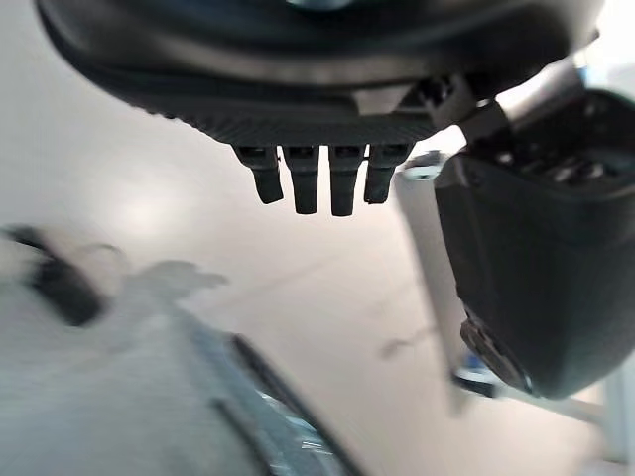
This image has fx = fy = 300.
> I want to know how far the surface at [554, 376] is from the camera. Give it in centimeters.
The depth is 6.2 cm.
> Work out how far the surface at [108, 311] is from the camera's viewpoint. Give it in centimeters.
It's about 49.7 cm away.
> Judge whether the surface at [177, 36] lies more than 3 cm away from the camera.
yes
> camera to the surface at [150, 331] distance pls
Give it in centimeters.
Roughly 52.9 cm.
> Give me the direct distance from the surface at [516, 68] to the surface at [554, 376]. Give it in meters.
approx 0.059 m
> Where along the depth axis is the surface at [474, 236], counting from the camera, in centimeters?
About 6.5 cm.
